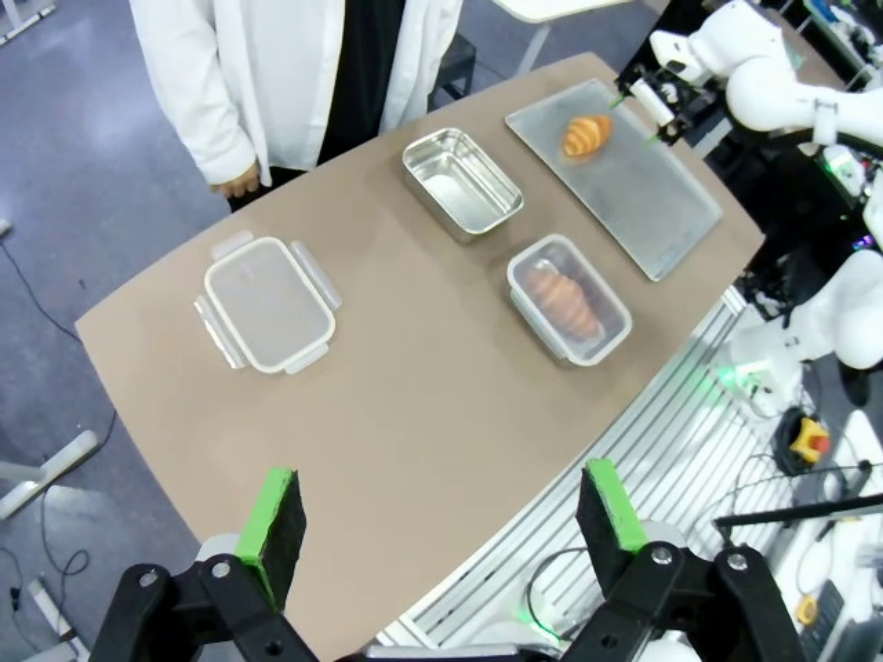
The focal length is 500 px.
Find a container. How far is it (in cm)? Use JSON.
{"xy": [471, 196], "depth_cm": 79.8}
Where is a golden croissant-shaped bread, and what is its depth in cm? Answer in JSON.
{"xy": [587, 134], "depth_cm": 85.6}
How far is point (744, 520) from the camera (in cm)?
73.4
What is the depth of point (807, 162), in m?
1.533
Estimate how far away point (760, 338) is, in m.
0.905
